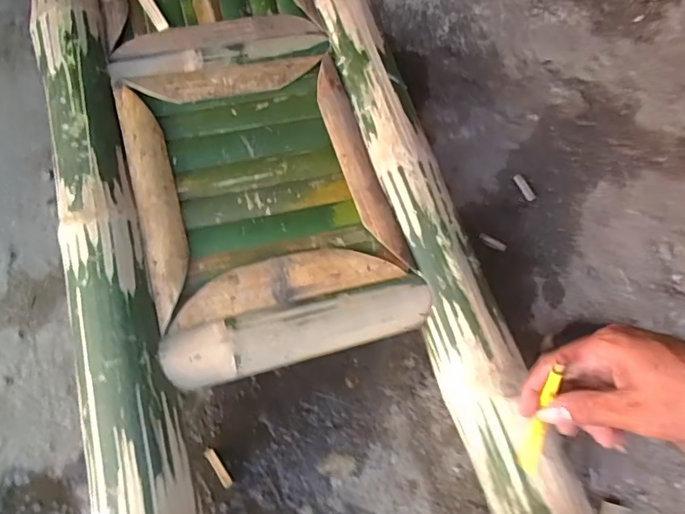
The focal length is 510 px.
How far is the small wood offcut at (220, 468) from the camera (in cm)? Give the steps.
Edges: (206, 448), (230, 487)
True size ~ 5.9 cm
Apparent size = sqrt((230 - 206)**2 + (487 - 448)**2) = 46 px
Depth = focal length * true size / apparent size = 510 * 5.9 / 46 = 65.4 cm
